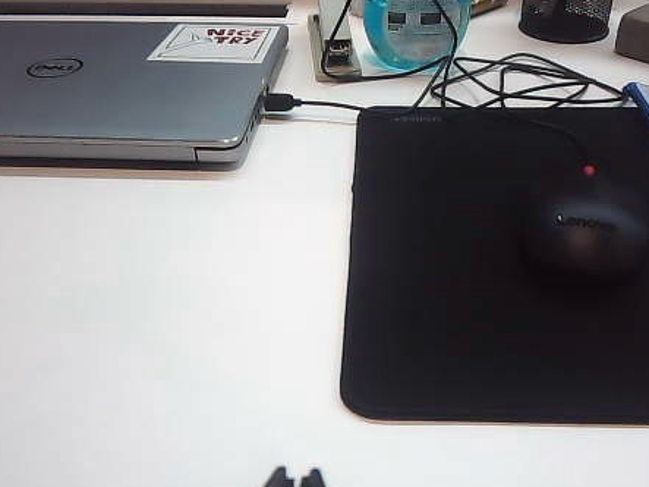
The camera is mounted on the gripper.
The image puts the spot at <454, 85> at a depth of 53 cm.
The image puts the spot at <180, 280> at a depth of 34 cm.
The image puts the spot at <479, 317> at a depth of 30 cm.
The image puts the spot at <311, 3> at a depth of 73 cm.
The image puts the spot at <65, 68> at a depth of 52 cm.
